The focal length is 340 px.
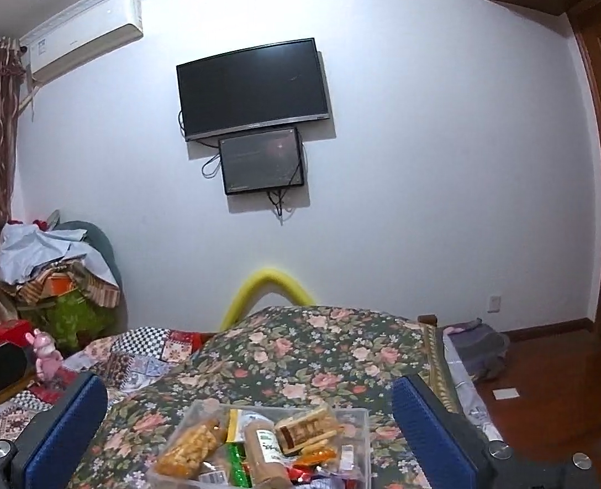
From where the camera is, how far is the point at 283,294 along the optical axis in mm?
1754

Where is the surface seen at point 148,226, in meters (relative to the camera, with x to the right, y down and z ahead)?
(-0.830, -0.113, 1.751)

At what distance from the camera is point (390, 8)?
1462 millimetres

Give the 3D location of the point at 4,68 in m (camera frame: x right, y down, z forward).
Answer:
(-1.856, -1.277, 1.392)

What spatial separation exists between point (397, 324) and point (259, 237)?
1017 millimetres

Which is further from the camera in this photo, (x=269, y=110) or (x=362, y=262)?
(x=362, y=262)

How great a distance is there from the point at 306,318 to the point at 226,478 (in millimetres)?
621

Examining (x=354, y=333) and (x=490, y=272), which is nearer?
(x=354, y=333)

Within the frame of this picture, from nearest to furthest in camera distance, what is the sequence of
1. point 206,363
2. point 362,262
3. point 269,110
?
1. point 206,363
2. point 269,110
3. point 362,262

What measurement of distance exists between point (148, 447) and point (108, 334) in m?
1.69

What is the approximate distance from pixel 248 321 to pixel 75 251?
1180mm

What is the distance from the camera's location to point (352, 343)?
812 millimetres

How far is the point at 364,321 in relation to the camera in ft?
2.94

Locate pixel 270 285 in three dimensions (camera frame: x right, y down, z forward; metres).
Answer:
(-0.152, 0.209, 1.752)

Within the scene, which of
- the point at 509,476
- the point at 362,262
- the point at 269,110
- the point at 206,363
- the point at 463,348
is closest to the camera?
the point at 509,476

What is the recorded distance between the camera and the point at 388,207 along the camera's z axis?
5.430 ft

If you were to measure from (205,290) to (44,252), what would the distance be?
3.068 feet

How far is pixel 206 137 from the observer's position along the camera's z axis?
5.253ft

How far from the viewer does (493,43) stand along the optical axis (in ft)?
4.74

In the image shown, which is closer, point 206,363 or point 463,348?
point 206,363

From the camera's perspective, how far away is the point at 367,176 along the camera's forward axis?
5.368 feet

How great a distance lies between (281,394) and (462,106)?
63.78 inches

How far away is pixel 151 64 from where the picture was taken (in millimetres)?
1597
